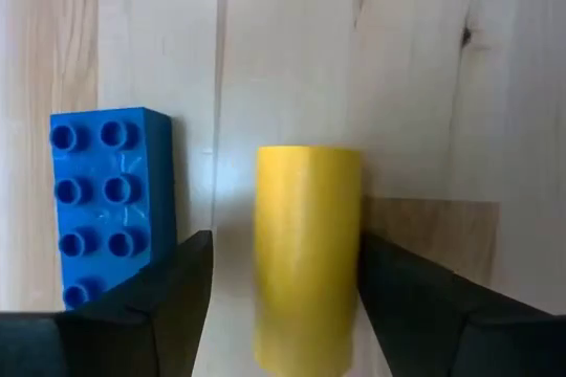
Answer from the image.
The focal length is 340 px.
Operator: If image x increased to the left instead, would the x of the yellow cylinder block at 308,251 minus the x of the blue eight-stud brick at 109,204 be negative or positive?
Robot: negative
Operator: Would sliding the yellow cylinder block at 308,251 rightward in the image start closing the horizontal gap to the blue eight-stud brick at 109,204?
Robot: no
